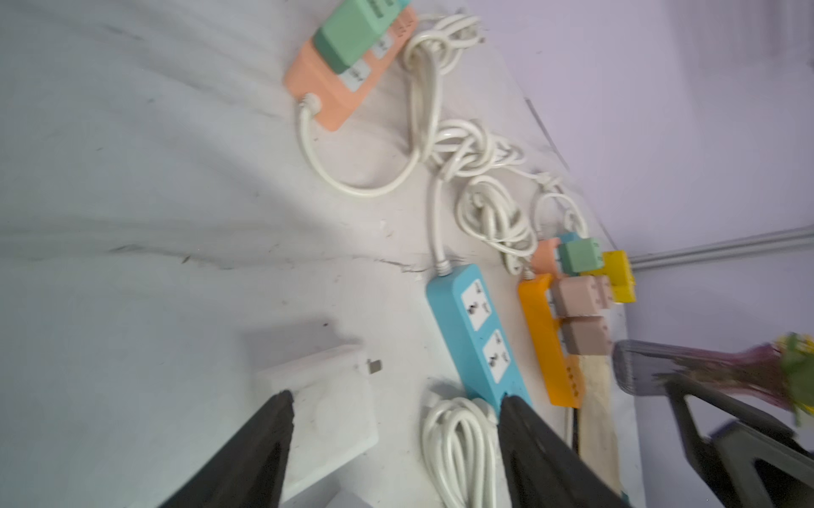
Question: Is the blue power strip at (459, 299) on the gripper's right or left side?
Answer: right

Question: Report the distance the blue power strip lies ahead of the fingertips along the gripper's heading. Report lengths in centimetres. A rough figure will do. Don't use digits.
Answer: fourteen centimetres

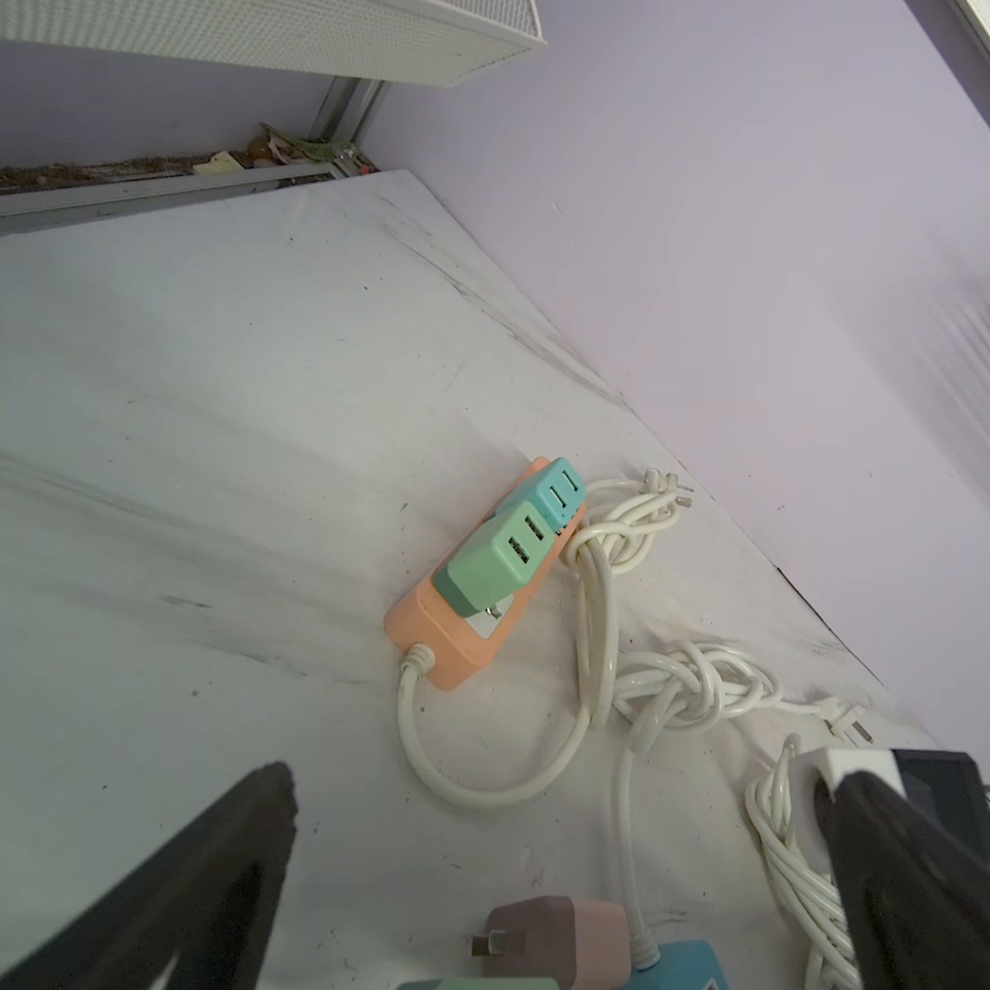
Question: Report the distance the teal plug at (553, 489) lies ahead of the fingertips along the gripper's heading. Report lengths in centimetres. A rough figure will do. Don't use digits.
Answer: twenty centimetres

